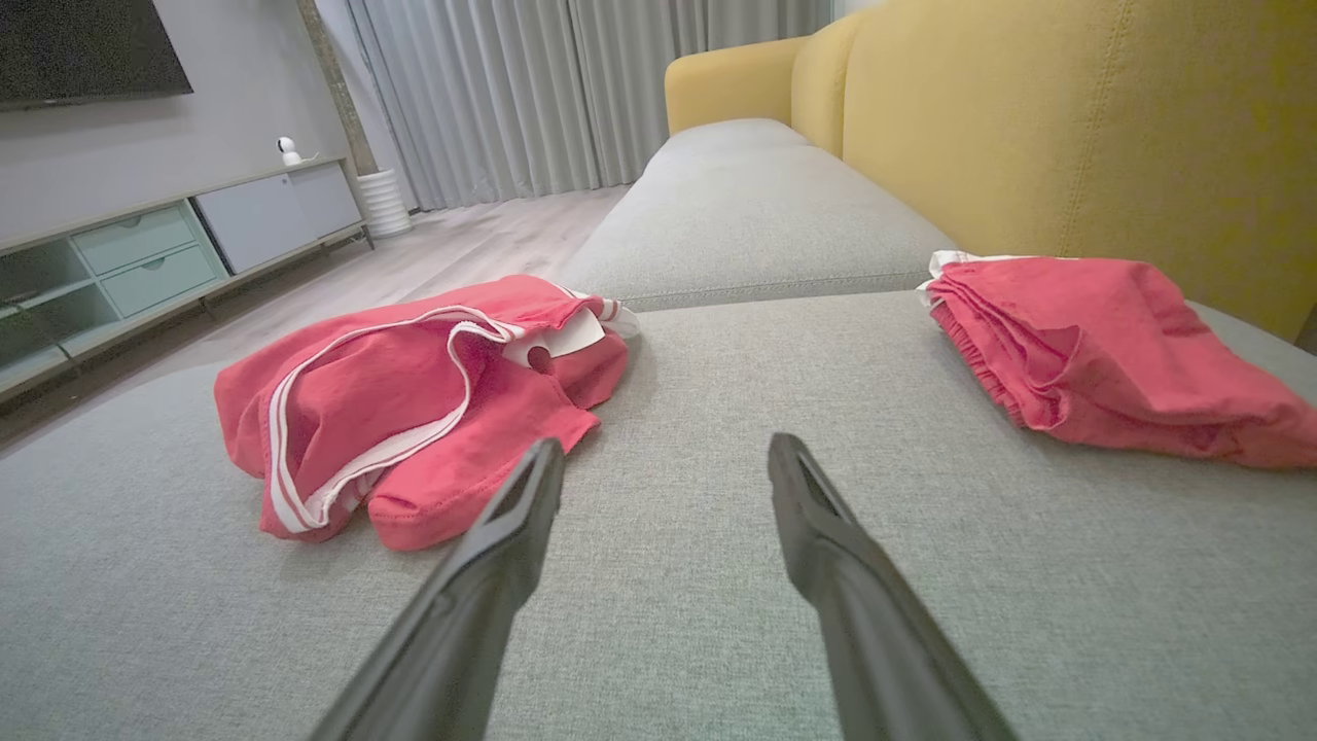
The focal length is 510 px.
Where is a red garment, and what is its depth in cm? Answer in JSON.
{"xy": [386, 410], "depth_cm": 25.9}
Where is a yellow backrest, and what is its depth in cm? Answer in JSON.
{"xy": [1091, 130], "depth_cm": 45.0}
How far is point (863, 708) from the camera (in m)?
0.063
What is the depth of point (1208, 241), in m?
0.455
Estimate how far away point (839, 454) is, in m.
0.248
